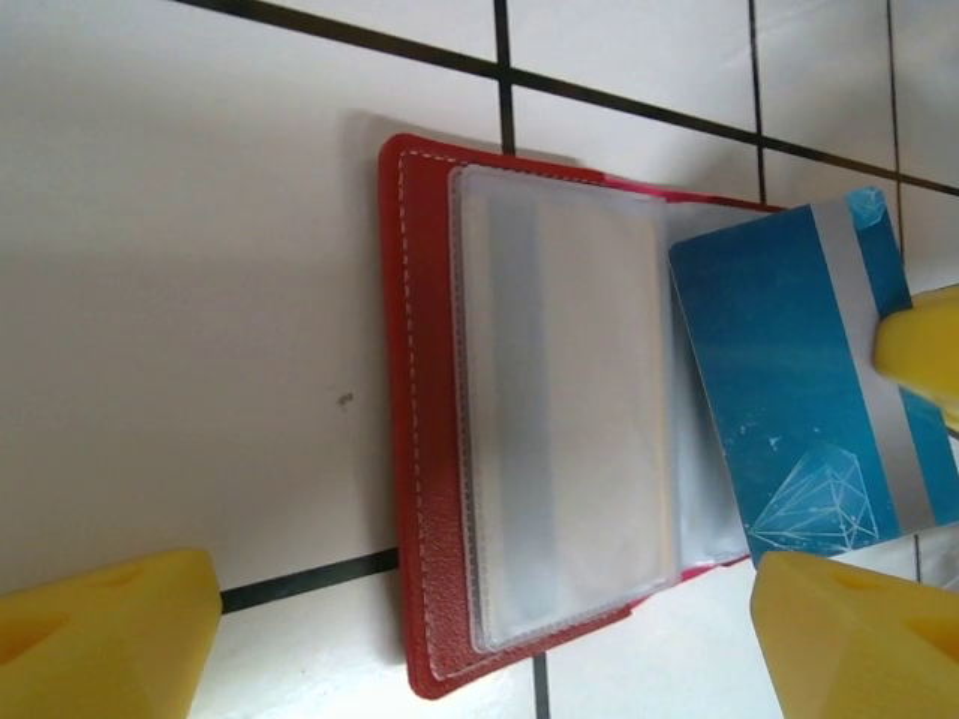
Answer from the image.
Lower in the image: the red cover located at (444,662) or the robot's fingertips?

The red cover located at (444,662)

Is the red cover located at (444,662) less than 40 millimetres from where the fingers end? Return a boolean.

True

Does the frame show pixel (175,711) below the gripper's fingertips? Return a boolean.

True

